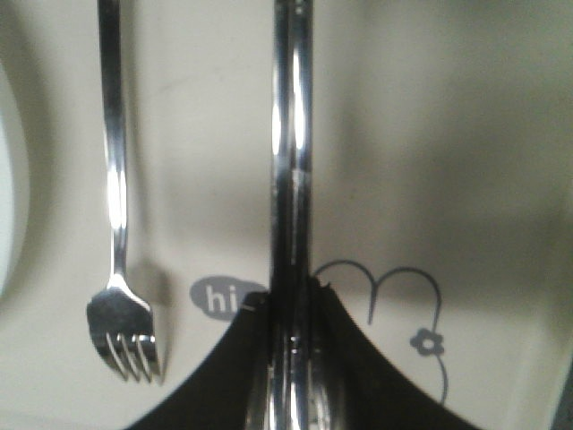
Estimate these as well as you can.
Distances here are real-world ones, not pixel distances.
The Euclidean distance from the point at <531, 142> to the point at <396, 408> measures 4.2 in.
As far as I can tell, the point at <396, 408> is 2.6 in from the camera.
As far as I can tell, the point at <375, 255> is 6.0 in from the camera.
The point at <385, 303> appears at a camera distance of 6.2 in.
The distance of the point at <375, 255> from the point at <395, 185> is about 1.0 in.
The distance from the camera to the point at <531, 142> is 5.4 in.
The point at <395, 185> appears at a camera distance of 5.7 in.
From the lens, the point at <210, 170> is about 5.9 in away.
